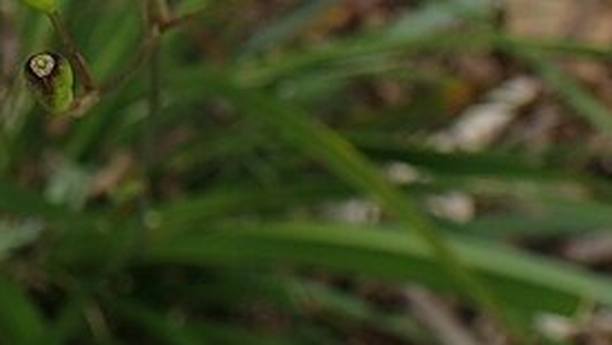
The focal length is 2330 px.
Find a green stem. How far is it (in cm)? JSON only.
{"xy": [74, 54], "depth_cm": 29.7}
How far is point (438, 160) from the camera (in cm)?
39.5
